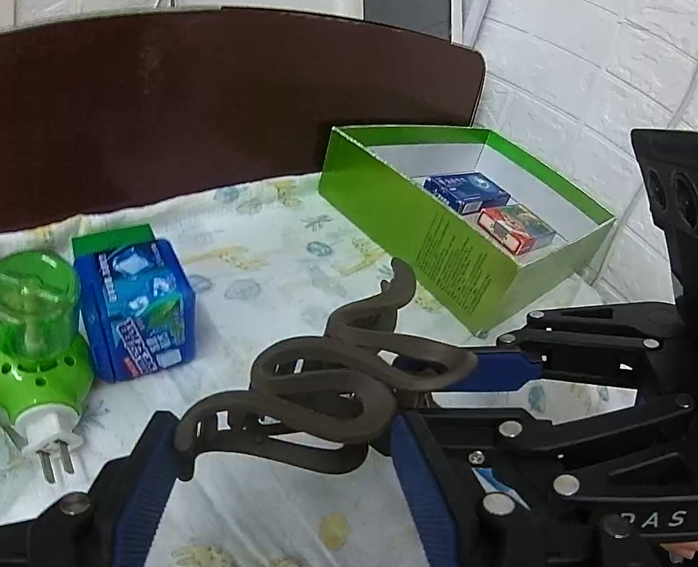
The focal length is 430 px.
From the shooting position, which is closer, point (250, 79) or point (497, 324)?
point (250, 79)

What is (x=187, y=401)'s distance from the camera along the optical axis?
204mm

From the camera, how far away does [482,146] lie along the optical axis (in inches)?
21.18

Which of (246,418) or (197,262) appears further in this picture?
(197,262)

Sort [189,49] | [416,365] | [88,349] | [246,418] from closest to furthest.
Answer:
[246,418] < [416,365] < [88,349] < [189,49]

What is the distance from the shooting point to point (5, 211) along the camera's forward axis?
21.1 cm

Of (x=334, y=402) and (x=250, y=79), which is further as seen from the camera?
(x=250, y=79)

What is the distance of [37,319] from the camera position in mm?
131

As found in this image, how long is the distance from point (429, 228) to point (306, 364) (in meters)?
0.21

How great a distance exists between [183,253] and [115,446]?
0.16 meters

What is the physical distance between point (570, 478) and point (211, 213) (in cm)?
30.8

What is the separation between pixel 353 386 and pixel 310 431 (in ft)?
0.06

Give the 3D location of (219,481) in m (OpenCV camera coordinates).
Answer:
(-0.058, 0.091, 0.175)

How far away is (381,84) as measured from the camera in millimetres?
380

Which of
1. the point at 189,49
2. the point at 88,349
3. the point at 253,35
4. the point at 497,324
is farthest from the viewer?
the point at 497,324

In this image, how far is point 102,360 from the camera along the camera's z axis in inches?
7.10

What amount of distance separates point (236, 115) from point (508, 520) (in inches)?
12.30

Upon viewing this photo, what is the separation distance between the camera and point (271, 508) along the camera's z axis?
0.562 ft

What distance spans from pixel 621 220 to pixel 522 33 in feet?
0.84

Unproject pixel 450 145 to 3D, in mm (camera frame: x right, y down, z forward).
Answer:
(126, -168, 491)

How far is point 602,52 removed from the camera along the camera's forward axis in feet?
1.24

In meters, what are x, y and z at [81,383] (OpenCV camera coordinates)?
(-0.125, 0.046, 0.168)

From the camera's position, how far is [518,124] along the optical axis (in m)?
0.50
